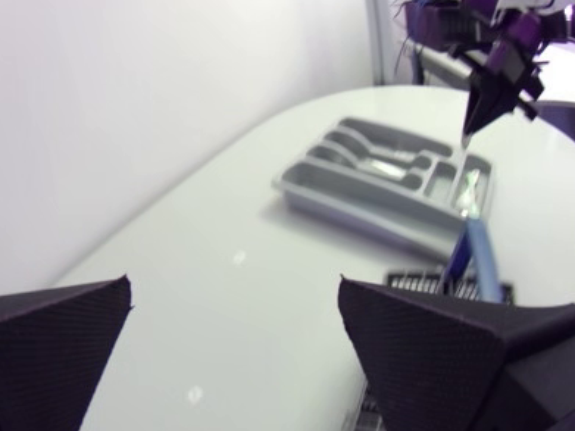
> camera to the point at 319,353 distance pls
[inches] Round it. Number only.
15
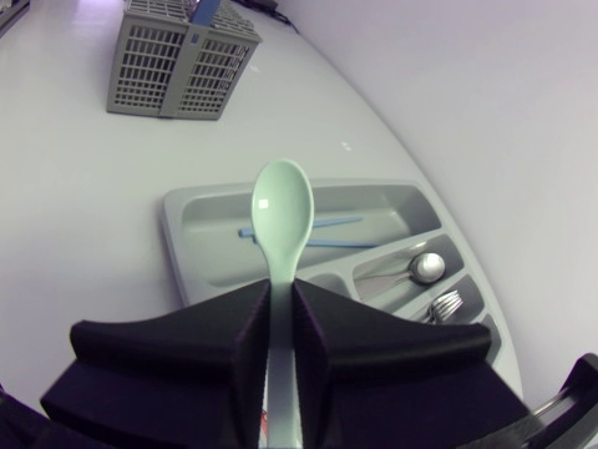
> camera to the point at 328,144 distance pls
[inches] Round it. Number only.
17
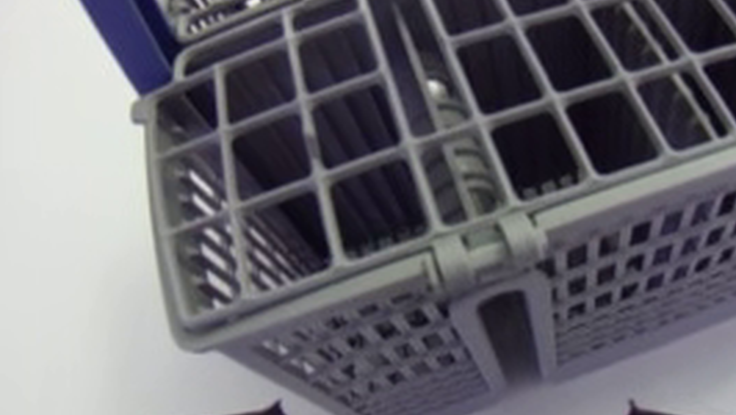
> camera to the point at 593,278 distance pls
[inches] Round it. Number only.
5
